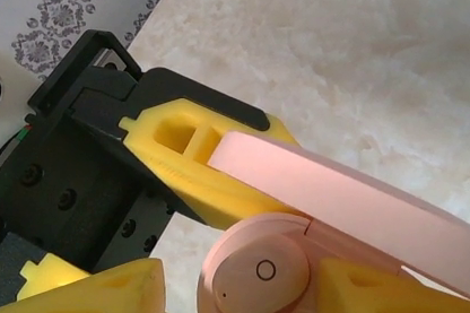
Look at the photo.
lateral move to align with the pale pink earbud near (261, 283) (cm; positive means right) = 0.4
the pale pink earbud near (261, 283) camera range (cm) = 9.4
